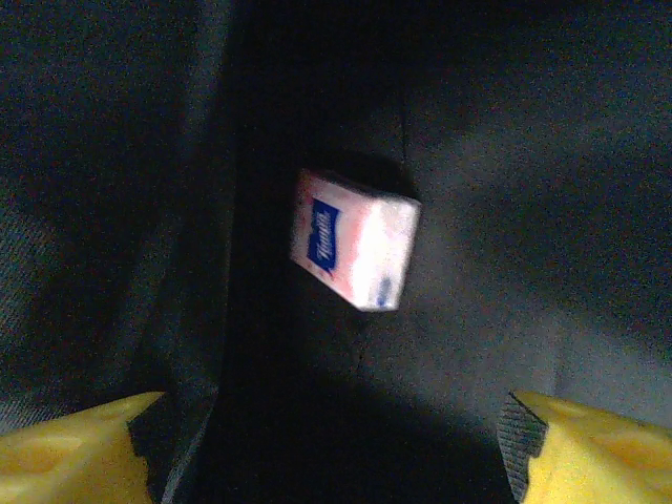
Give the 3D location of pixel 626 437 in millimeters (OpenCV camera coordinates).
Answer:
(50, 31, 70)

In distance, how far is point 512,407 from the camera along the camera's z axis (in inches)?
3.43

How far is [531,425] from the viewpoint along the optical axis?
0.078 meters

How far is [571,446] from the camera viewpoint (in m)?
0.067

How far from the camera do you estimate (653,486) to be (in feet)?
0.188

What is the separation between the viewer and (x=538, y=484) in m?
0.077

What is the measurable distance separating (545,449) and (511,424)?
0.044ft

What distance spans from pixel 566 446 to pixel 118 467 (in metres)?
0.076

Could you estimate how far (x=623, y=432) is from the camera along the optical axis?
2.78 inches

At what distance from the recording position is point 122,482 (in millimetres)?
72

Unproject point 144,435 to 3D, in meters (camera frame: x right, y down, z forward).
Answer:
(-0.037, 0.035, 0.080)

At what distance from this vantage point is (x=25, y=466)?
0.222 ft

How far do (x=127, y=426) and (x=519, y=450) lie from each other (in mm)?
77

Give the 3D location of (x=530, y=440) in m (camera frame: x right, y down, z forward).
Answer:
(0.038, 0.036, 0.079)

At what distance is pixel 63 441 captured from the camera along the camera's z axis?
0.231 ft
